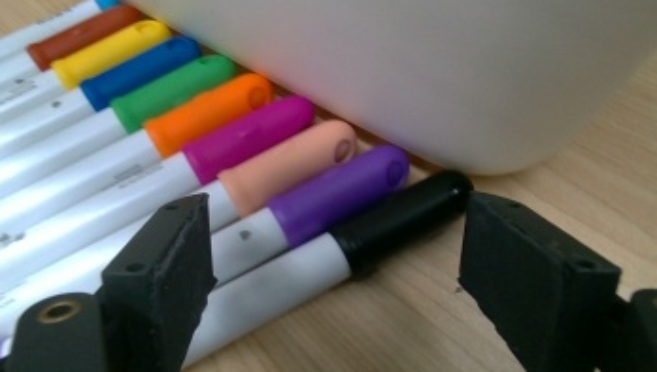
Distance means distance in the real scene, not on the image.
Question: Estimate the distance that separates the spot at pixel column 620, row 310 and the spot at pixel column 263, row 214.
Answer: approximately 85 mm

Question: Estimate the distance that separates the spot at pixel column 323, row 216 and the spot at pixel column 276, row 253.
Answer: approximately 18 mm

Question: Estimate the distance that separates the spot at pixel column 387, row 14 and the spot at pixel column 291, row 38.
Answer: approximately 36 mm

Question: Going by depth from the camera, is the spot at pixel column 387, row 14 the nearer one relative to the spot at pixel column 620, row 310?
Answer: nope

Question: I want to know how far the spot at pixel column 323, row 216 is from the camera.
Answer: approximately 123 mm

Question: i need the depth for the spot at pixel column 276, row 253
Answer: approximately 119 mm

